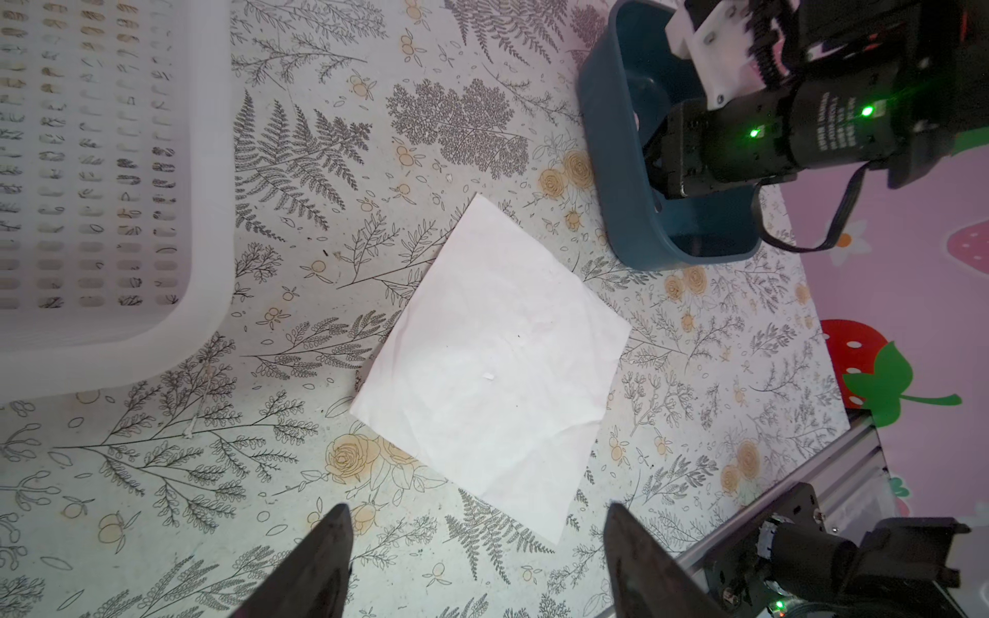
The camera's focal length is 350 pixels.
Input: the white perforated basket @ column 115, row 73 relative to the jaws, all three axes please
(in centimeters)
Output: 21.7 to the left / 12.2 up / 19.3 forward
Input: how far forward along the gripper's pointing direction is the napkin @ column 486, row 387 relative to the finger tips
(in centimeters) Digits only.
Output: 16.3
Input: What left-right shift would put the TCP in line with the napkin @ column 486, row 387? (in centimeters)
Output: 0.7 to the right
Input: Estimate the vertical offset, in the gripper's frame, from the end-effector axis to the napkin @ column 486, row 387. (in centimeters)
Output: 7.7 down
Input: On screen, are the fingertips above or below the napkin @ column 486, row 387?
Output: below
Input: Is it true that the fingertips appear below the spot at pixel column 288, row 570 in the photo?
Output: no
